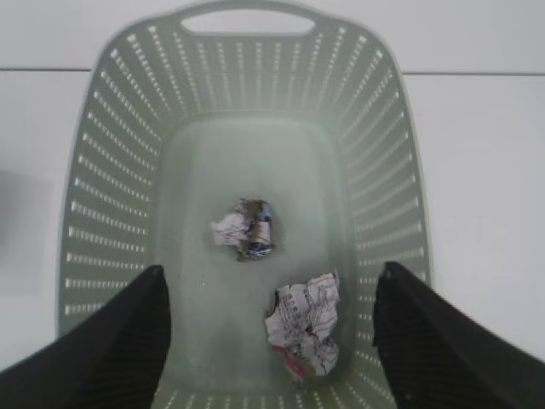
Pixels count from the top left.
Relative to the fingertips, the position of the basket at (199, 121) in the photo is higher.
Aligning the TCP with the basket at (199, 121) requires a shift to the left.
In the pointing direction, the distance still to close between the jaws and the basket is 180 millimeters.
